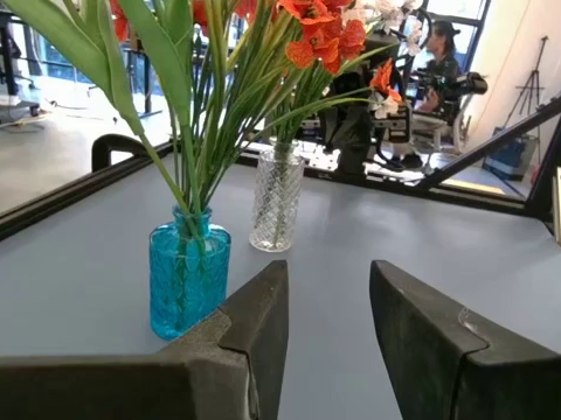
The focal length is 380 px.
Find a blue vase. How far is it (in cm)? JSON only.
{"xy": [191, 251], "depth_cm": 29.1}
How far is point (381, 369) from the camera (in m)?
0.315
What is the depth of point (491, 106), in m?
4.249
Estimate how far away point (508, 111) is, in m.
4.227
